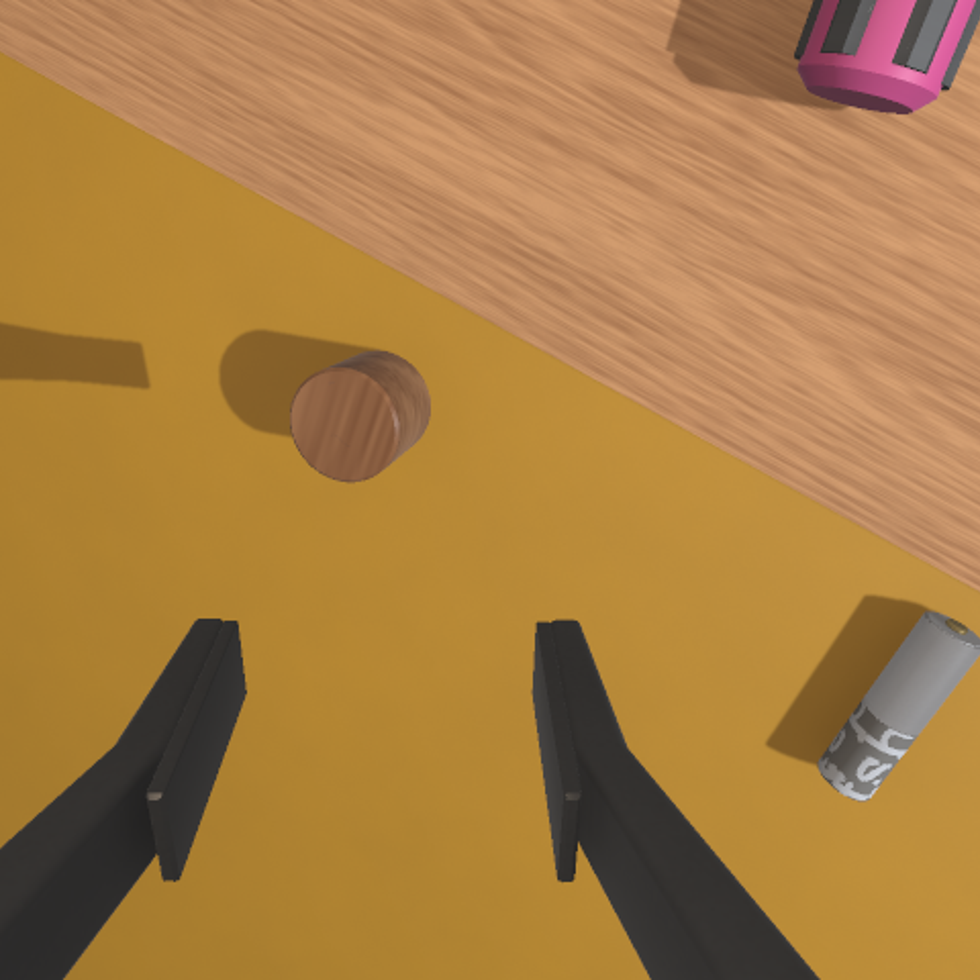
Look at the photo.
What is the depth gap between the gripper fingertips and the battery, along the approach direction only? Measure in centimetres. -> 6 cm
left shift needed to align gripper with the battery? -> No
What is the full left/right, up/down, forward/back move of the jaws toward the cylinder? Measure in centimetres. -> Left: 1 cm, up: 0 cm and forward: 9 cm
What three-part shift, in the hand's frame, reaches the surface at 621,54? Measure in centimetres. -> Right: 5 cm, up: 8 cm and forward: 11 cm
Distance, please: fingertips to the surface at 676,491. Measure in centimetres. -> 12 cm
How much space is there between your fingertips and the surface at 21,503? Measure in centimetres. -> 20 cm
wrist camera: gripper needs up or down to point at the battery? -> Down
